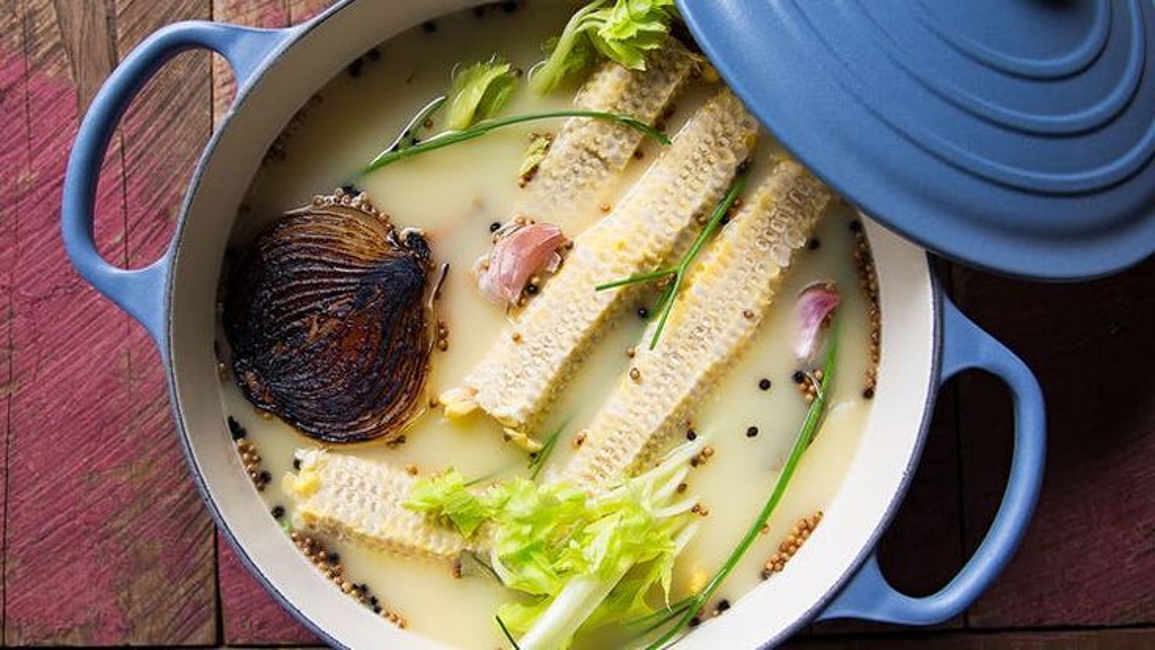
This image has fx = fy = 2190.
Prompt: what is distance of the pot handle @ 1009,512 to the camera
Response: Approximately 0.754 m.

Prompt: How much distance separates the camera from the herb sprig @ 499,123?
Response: 0.809 m.

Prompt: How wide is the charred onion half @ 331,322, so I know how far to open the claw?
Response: Close to 0.075 m.

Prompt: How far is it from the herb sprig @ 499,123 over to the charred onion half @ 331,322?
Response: My estimate is 0.096 m.

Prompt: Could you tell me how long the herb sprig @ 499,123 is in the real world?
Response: That's around 0.115 m.

